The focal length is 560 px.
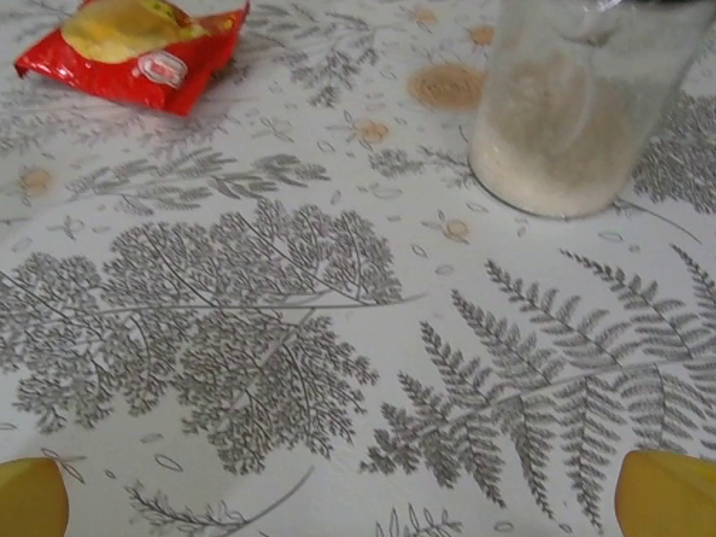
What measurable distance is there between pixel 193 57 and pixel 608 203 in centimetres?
19.1

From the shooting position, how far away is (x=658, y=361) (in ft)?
0.602

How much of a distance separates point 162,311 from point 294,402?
5.8 cm

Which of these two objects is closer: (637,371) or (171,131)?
(637,371)

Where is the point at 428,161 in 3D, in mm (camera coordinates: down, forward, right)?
(-46, 241, 30)

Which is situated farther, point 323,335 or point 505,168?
point 505,168

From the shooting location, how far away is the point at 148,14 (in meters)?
0.267

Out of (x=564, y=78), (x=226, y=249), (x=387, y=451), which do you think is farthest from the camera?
(x=226, y=249)

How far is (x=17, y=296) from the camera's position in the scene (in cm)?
19.1

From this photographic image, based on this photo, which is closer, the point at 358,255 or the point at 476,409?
the point at 476,409

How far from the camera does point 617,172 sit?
208 mm

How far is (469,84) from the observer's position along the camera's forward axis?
0.911 ft

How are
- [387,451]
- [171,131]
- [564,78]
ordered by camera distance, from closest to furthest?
[387,451] < [564,78] < [171,131]

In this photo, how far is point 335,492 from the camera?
154 millimetres

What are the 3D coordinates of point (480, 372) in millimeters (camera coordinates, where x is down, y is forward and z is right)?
(33, 179, 39)

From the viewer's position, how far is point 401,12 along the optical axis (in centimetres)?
32.1

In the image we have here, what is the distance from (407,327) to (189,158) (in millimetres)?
122

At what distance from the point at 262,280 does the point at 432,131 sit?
110 mm

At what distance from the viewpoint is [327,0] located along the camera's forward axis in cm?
32.7

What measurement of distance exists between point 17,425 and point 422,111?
8.14 inches

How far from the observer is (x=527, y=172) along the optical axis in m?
0.214

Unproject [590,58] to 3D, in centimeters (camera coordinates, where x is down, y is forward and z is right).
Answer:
(-6.5, 17.4, 7.2)

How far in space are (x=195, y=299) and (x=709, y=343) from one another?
0.175 m
